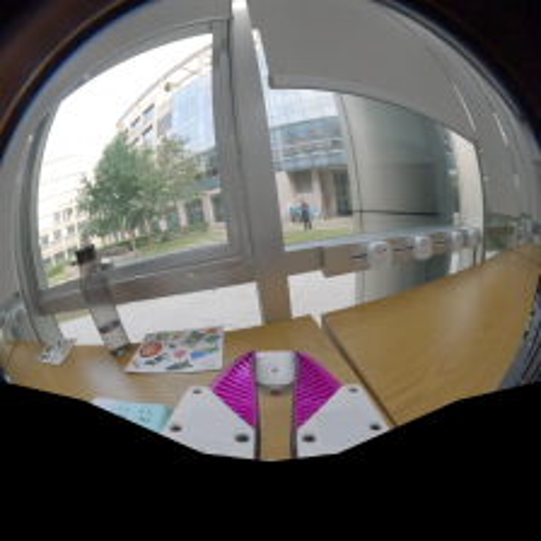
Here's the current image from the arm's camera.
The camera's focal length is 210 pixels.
[request] So which is further, pixel (x=365, y=315) or pixel (x=329, y=365)? Return JSON.
[reply] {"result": "pixel (x=365, y=315)"}
[request] Pixel (x=351, y=394) from pixel (x=196, y=281), distance? (in mm) A rough figure will do. Return JSON.
[reply] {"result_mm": 435}
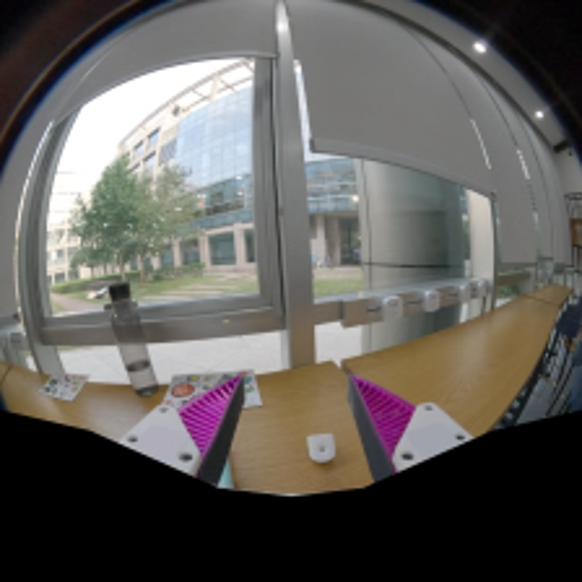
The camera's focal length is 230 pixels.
[request] So which is further, pixel (x=455, y=219) or pixel (x=115, y=250)? Return JSON.
[reply] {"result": "pixel (x=455, y=219)"}
[request] Pixel (x=383, y=126) from pixel (x=455, y=219), distance? (in mm) A rough figure will do. Return JSON.
[reply] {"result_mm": 813}
